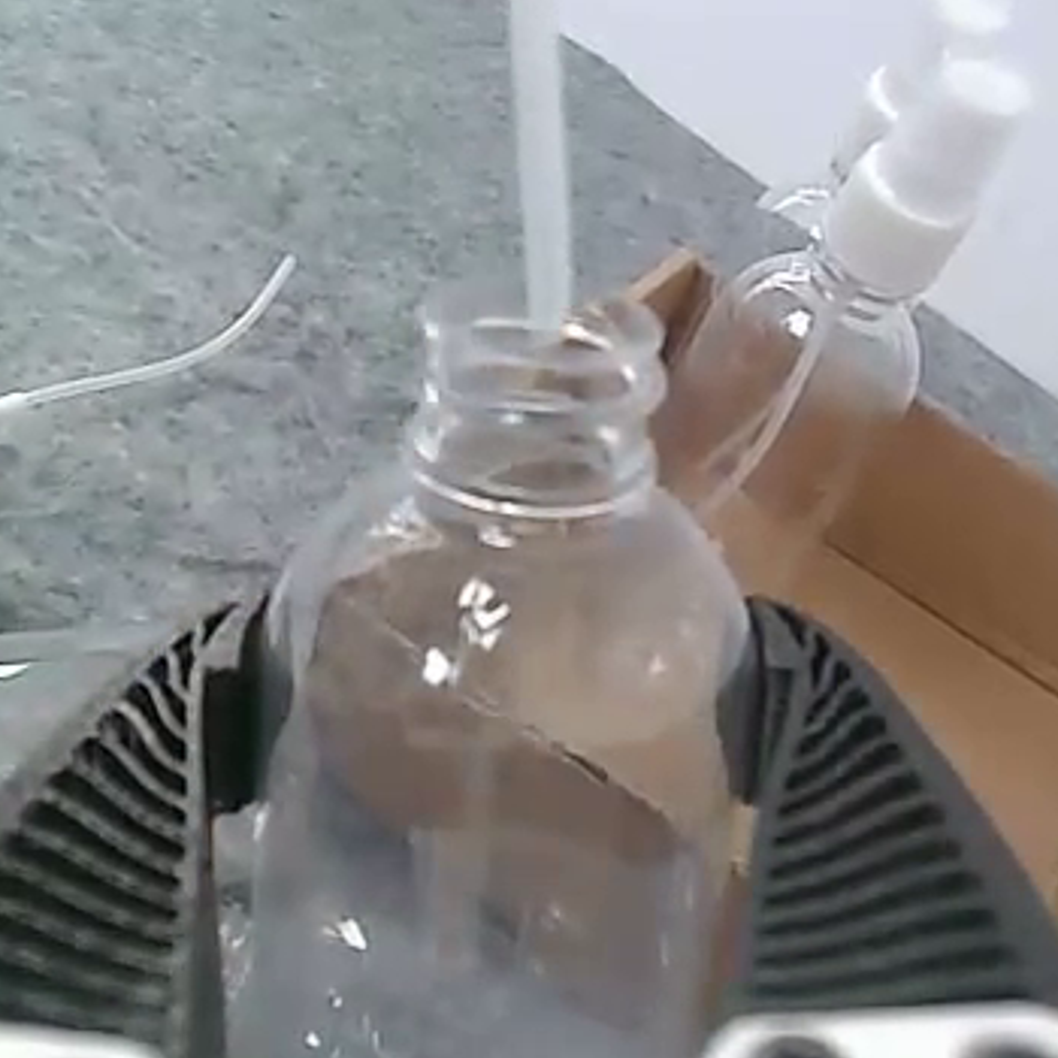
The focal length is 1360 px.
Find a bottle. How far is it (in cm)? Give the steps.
Position in the image: (506, 639)
Edge pixels: (268, 677), (730, 713)
Apparent span = √((730 − 268)² + (713 − 677)²) = 463 px
Actual span ≈ 3.8 cm
Depth = focal length × actual span / apparent span = 1360 × 3.8 / 463 = 11.2 cm
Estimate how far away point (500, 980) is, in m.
0.114
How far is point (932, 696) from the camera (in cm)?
32.3
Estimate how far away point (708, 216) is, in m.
0.474
